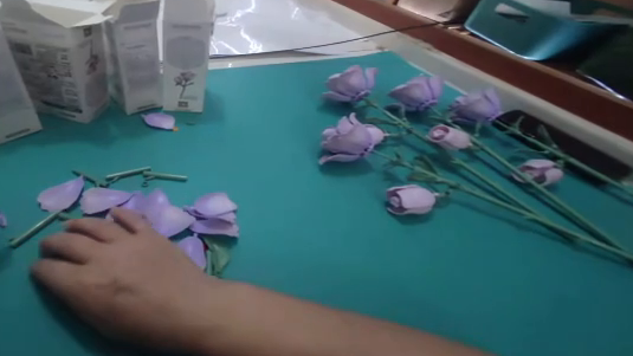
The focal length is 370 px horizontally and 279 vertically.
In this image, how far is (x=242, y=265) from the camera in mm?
359

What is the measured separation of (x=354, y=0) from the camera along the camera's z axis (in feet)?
2.861

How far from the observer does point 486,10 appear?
0.677 m

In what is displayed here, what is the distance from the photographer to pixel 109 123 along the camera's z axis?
446 millimetres

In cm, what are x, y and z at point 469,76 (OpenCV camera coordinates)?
(27.4, -24.3, 70.9)

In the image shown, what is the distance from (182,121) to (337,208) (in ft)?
0.795

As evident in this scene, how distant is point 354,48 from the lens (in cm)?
79.2

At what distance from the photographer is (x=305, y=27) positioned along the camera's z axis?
33.39 inches

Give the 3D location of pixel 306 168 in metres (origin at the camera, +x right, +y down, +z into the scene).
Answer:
(-0.013, -0.017, 0.474)

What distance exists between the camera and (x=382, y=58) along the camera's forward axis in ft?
2.720

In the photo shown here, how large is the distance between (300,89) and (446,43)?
33.2 cm

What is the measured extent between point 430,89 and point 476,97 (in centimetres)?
6.3

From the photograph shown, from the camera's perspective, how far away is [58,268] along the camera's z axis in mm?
268

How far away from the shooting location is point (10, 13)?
0.273 meters

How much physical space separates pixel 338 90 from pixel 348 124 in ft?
0.420

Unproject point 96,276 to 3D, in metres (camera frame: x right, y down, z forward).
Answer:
(-0.148, 0.088, 0.262)
